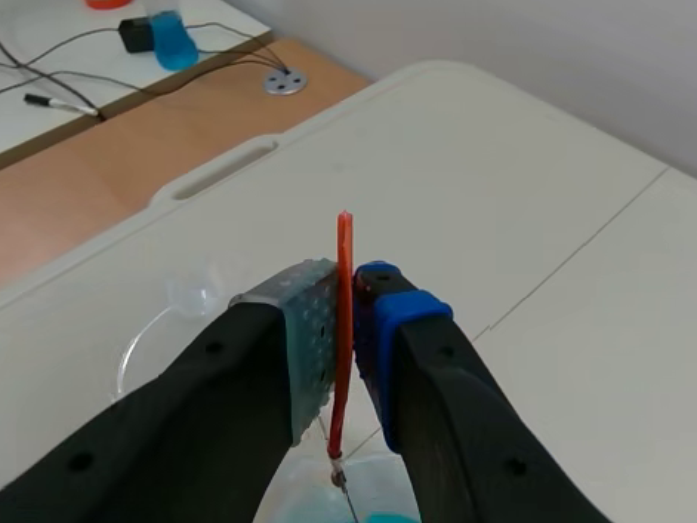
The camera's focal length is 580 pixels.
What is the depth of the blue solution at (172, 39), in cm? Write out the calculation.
Real size ≈ 5.9 cm
Edges: (154, 46), (188, 35)
Size in pixels = sqrt((188 - 154)^2 + (46 - 35)^2) = 36 px
Depth = focal length * real size / size in pixels = 580 * 5.9 / 36 = 95.1 cm
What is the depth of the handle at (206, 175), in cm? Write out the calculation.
Real size ≈ 12.7 cm
Edges: (150, 205), (277, 139)
Size in pixels = sqrt((277 - 150)^2 + (205 - 139)^2) = 143 px
Depth = focal length * real size / size in pixels = 580 * 12.7 / 143 = 51.5 cm
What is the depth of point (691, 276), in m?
0.424
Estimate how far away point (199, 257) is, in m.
0.438
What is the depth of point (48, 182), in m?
0.805
